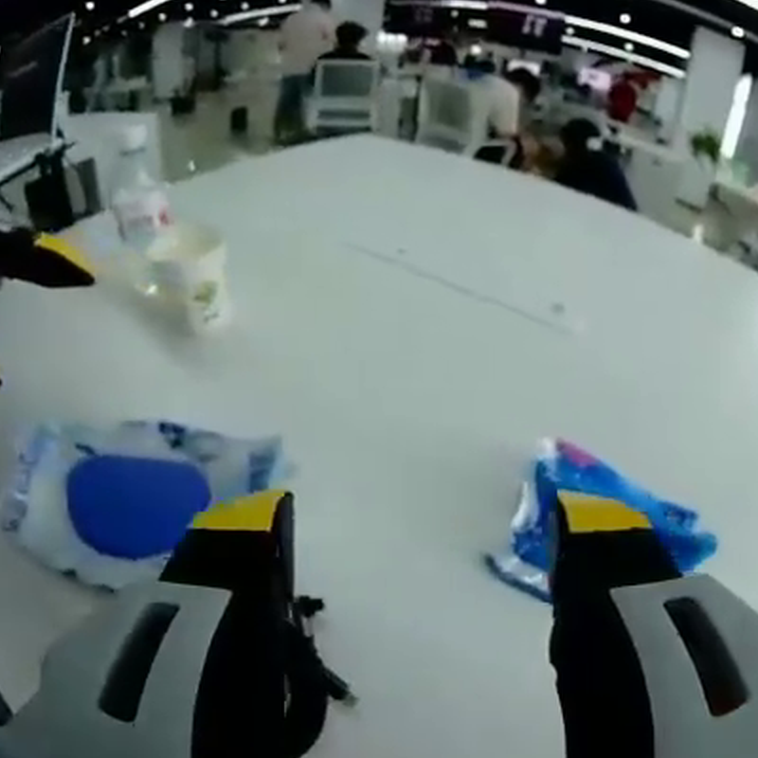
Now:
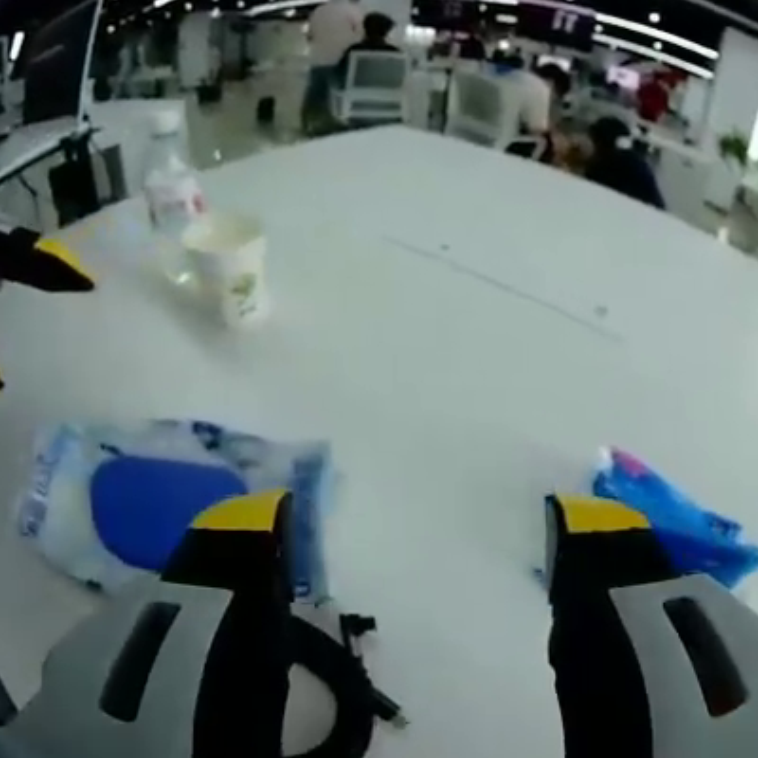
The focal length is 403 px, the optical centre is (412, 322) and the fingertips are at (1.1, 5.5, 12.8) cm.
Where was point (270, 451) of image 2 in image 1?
[227, 446]
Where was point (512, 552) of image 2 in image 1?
[464, 543]
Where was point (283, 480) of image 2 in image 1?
[240, 473]
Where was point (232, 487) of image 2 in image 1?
[196, 481]
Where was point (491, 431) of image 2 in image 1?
[444, 427]
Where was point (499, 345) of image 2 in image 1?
[455, 346]
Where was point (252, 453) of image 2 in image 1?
[212, 449]
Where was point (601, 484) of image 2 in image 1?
[542, 473]
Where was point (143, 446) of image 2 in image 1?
[114, 445]
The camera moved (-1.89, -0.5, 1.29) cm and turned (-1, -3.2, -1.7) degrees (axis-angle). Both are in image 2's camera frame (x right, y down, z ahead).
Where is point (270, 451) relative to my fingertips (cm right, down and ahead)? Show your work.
Match in image 1: (227, 446)
Lens distortion: too large to triangulate
Depth ~ 22.9 cm
Right of the camera ~ -8.8 cm
Down from the camera ~ 8.1 cm
From the fingertips = (right, down, depth) - fingertips = (-8.8, 8.1, 22.9) - (1.1, 5.5, 12.8) = (-9.9, 2.6, 10.1) cm
Between the fingers? no
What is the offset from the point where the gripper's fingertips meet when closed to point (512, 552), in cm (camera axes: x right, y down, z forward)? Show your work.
Match in image 1: (464, 543)
Lens distortion: too large to triangulate
Depth ~ 19.9 cm
Right of the camera ~ 5.7 cm
Down from the camera ~ 13.3 cm
From the fingertips = (right, down, depth) - fingertips = (5.7, 13.3, 19.9) - (1.1, 5.5, 12.8) = (4.6, 7.8, 7.1) cm
Between the fingers? no
